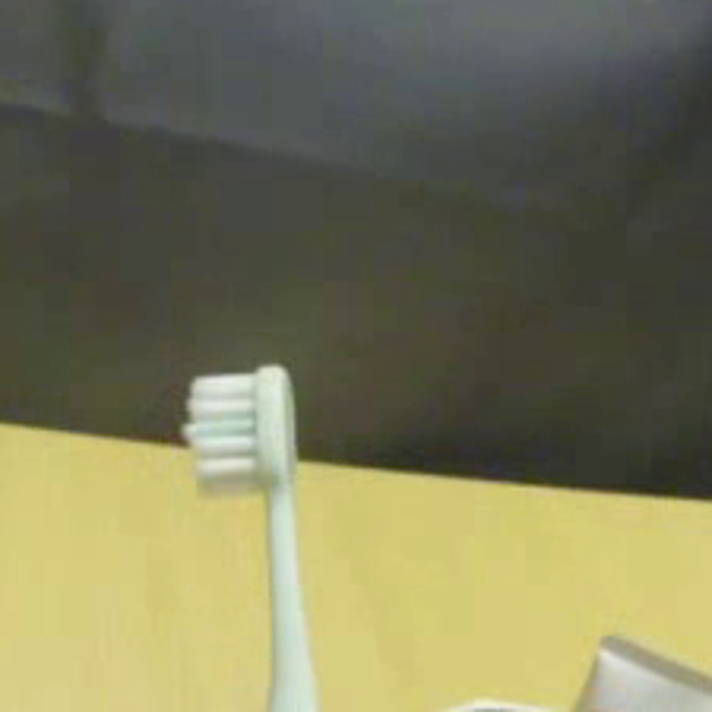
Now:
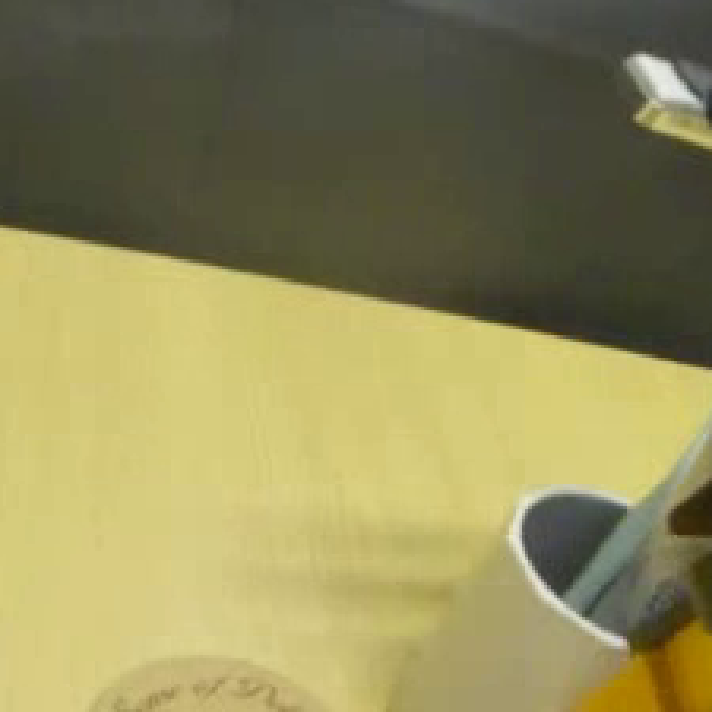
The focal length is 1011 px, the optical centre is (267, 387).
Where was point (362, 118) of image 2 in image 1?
[220, 261]
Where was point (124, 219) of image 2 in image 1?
out of view
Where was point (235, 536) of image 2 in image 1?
out of view
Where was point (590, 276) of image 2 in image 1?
[477, 402]
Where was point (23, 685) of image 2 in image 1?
out of view
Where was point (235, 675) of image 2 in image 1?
out of view
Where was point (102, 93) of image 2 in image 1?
out of view
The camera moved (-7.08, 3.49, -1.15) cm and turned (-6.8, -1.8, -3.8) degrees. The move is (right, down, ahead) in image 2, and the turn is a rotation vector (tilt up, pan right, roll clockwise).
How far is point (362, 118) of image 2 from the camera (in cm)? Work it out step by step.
Match in image 1: (220, 261)
Lens distortion: too large to triangulate
Depth by eye ≈ 71.8 cm
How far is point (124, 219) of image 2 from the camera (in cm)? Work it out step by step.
Match in image 1: out of view, so can't triangulate
Depth by eye ≈ 74.7 cm
